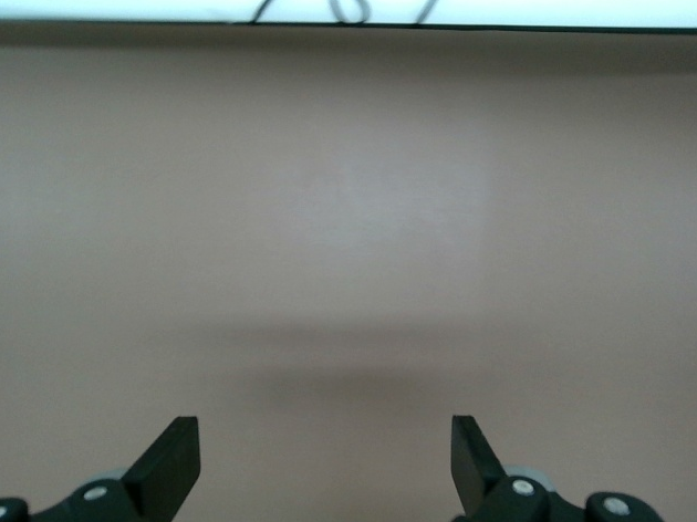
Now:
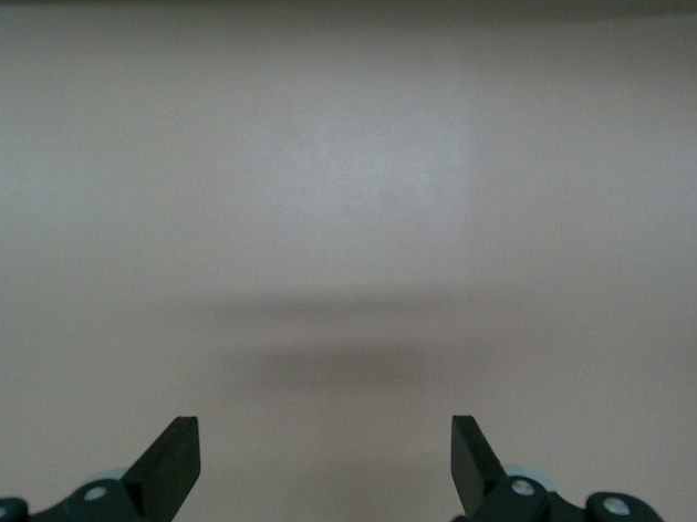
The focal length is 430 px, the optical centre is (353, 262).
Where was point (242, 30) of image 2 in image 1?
[278, 75]
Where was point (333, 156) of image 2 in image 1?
[357, 193]
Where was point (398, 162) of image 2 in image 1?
[419, 200]
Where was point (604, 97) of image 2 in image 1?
[615, 147]
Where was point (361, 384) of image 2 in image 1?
[375, 412]
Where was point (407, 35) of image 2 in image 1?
[431, 85]
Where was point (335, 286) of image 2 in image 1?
[354, 316]
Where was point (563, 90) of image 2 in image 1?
[576, 139]
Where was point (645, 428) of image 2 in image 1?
[656, 470]
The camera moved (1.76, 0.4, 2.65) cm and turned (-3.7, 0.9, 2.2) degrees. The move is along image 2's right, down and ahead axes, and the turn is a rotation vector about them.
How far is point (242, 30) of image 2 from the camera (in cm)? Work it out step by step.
Match in image 1: (278, 75)
Lens distortion: small
Corrected for the turn = (278, 75) rotated by (3.7, -0.9, -2.2) degrees = (261, 44)
Parallax in x = 261 - 242 = 19 px
Pixels from centre = 261 - 353 = -92 px
Depth = (focal length · move right - pixels from centre · move ahead) / parallax = (430 · 1.76 - (-92) · 2.65) / 19 = (756.8 - (-243.8)) / 19 = 1000.6 / 19 = 52.7 cm
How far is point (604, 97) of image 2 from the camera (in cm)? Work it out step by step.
Match in image 1: (615, 147)
Lens distortion: small
Corrected for the turn = (615, 147) rotated by (3.7, -0.9, -2.2) degrees = (606, 108)
Parallax in y = 108 - 97 = 11 px
Pixels from centre = 108 - 262 = -154 px
Depth = (focal length · move down - pixels from centre · move ahead) / parallax = (430 · 0.4 - (-154) · 2.65) / 11 = (172 - (-408.1)) / 11 = 580.1 / 11 = 52.7 cm
